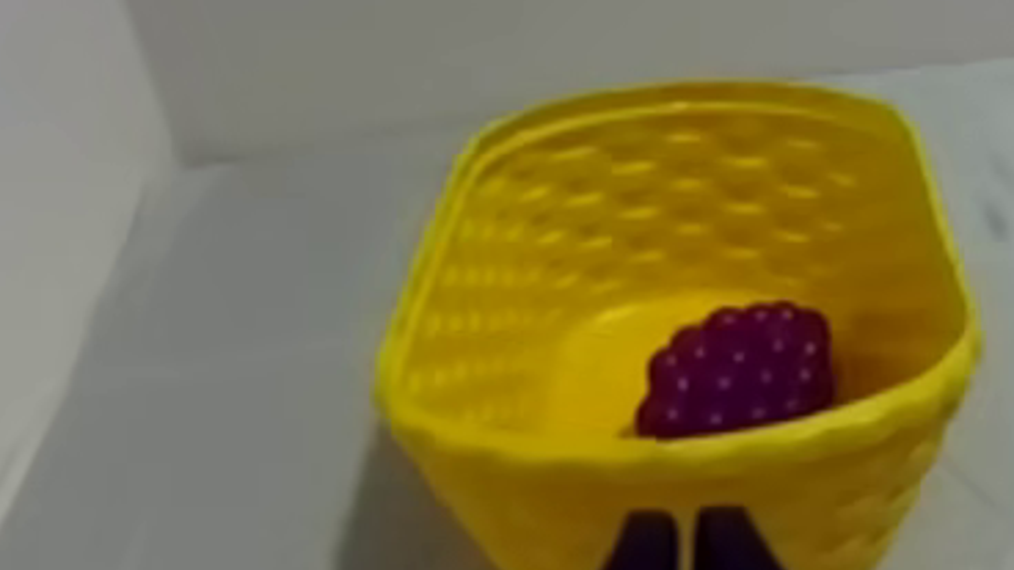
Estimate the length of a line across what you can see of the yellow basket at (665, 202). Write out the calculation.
Physical size: about 19.0 cm
Edges: (380, 354), (978, 342)
Apparent size = sqrt((978 - 380)^2 + (354 - 342)^2) = 598 px
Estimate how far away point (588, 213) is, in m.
0.50
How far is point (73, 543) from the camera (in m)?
0.44
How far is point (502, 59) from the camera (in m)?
0.70
